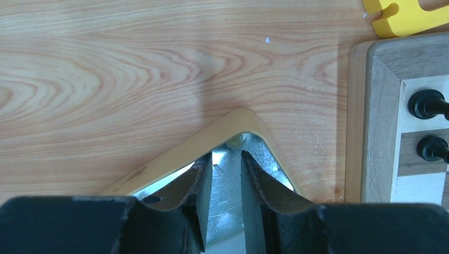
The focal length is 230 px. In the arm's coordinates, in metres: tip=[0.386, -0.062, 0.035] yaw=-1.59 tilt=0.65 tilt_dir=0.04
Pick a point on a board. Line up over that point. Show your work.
Board: pixel (398, 66)
Spot straight below the gripper: (227, 147)
Offset right in the image ≈ 0.098 m
Offset up in the image ≈ 0.058 m
Image right, in the arm's axes = (cos(yaw), sin(yaw)) = (cos(-1.59), sin(-1.59)) = (-0.019, -1.000)
Image up, in the arm's axes = (-sin(yaw), cos(yaw)) = (1.000, -0.019)
Move = offset right · image right + offset up · image up = 0.098 · (-0.019, -1.000) + 0.058 · (1.000, -0.019) = (0.056, -0.099) m
New position = tip + move = (0.386, -0.062) + (0.056, -0.099) = (0.442, -0.161) m
Distance to move = √(0.056² + (-0.099)²) = 0.114 m
Lined up to begin with (within 0.02 m)? 0.114 ≥ 0.02, so no
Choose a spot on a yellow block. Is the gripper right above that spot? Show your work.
Yellow block: pixel (404, 20)
Spot straight below the gripper: (227, 147)
Offset right in the image ≈ 0.102 m
Offset up in the image ≈ 0.084 m
Image right, in the arm's axes = (cos(yaw), sin(yaw)) = (cos(-1.59), sin(-1.59)) = (-0.019, -1.000)
Image up, in the arm's axes = (-sin(yaw), cos(yaw)) = (1.000, -0.019)
Move = offset right · image right + offset up · image up = 0.102 · (-0.019, -1.000) + 0.084 · (1.000, -0.019) = (0.082, -0.104) m
New position = tip + move = (0.386, -0.062) + (0.082, -0.104) = (0.468, -0.166) m
Distance to move = √(0.082² + (-0.104)²) = 0.132 m
Lined up (within 0.02 m)? 0.132 ≥ 0.02, so no
